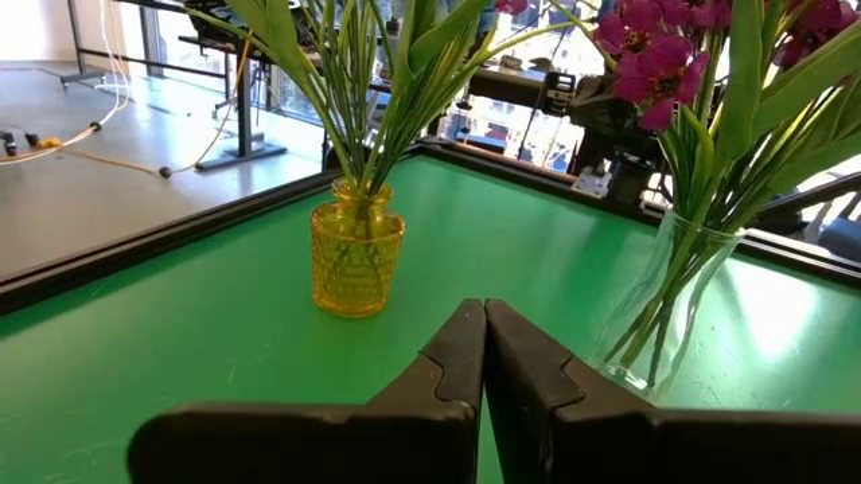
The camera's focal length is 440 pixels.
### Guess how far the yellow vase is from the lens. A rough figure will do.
12 in

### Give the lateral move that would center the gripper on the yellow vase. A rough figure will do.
left 3 in

